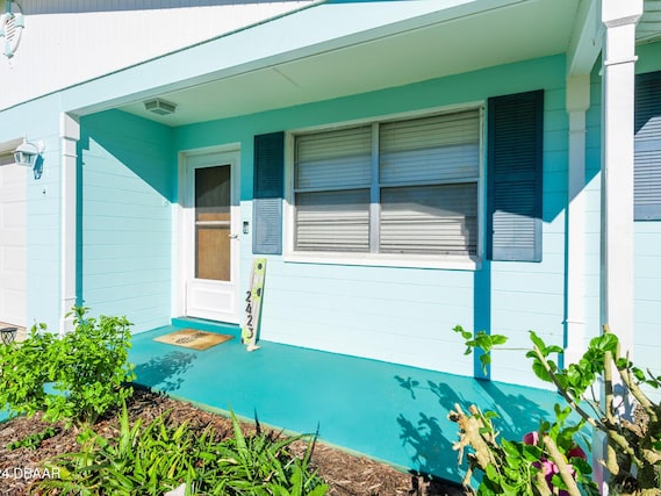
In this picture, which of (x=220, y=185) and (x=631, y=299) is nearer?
(x=631, y=299)

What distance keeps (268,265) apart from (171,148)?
2120 millimetres

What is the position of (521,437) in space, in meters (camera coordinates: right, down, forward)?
(1.12, 1.11, 2.09)

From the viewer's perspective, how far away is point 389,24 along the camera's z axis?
200cm

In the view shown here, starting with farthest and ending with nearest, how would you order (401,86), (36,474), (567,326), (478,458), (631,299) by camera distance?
(401,86) > (567,326) > (36,474) > (631,299) > (478,458)

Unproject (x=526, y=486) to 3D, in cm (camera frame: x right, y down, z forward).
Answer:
(60, 73, 108)

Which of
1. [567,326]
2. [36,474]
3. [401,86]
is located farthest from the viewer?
[401,86]

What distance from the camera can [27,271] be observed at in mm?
4011

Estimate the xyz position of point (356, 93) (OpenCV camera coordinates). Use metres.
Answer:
(0.25, -1.49, 3.45)

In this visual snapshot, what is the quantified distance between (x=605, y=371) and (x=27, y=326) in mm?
5317

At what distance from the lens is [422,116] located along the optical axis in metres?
3.29

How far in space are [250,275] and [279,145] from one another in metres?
1.46

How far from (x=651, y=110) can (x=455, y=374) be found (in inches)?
94.1

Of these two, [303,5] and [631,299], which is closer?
[631,299]

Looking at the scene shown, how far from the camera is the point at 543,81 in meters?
2.74

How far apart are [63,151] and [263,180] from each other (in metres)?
1.92

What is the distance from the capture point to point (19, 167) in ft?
14.5

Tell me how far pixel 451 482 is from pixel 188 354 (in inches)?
106

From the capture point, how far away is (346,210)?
3.67m

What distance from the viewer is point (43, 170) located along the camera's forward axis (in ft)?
12.5

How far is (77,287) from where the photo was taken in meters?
3.71

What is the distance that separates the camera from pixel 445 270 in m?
3.10

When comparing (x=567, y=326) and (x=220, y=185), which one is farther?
(x=220, y=185)
